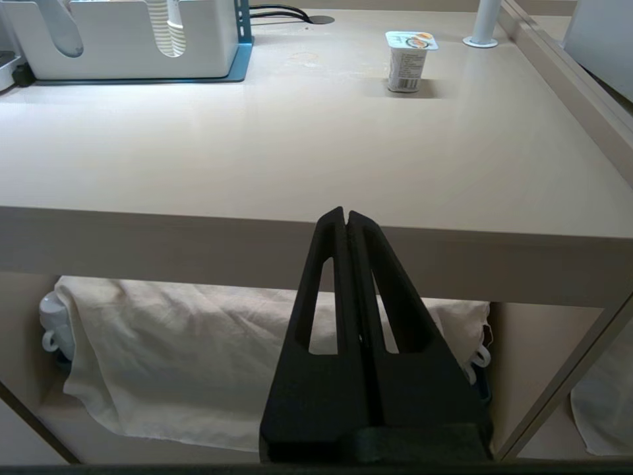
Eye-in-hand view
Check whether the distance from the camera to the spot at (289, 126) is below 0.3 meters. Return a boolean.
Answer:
False
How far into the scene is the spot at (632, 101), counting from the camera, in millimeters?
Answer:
Depth: 535 millimeters.
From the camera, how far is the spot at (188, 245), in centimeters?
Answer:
About 41.0 centimeters.
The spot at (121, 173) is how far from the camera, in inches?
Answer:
I'd estimate 17.2 inches.
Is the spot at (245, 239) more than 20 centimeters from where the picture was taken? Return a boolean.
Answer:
True
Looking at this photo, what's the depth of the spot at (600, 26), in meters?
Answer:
0.585 meters from the camera.
